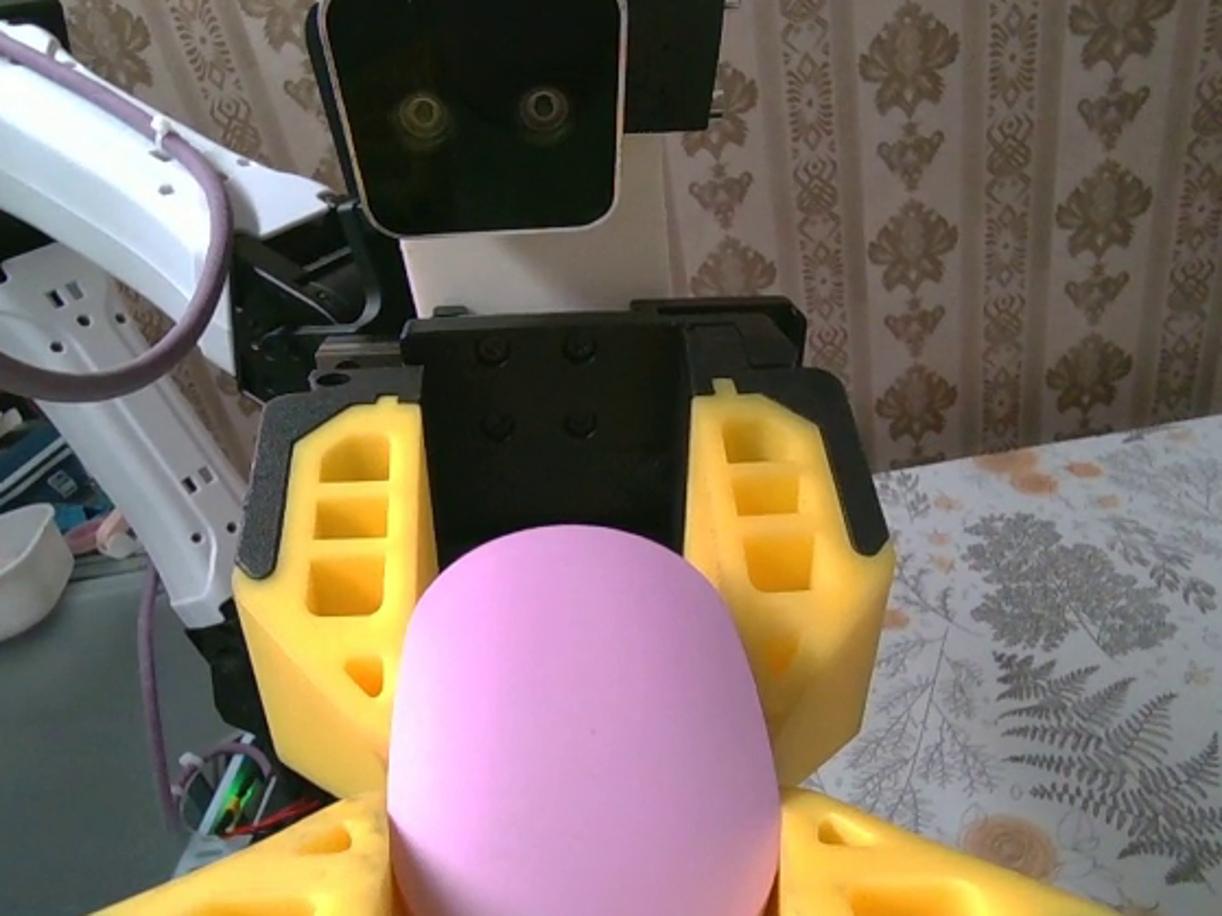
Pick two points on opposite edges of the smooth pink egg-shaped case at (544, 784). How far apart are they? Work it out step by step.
True span: about 3.8 cm
Edges: (390, 784), (777, 784)
Span in pixels = 777 - 390 = 387 px
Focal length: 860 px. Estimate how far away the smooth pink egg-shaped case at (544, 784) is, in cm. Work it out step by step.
Depth = focal length * true span / span in pixels = 860 * 3.8 / 387 = 8.4 cm
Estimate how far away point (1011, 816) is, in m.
0.410
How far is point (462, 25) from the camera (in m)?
0.115
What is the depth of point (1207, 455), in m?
0.613
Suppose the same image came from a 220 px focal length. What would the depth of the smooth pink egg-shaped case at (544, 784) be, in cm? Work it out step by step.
Depth = focal length * true span / span in pixels = 220 * 3.8 / 387 = 2.2 cm
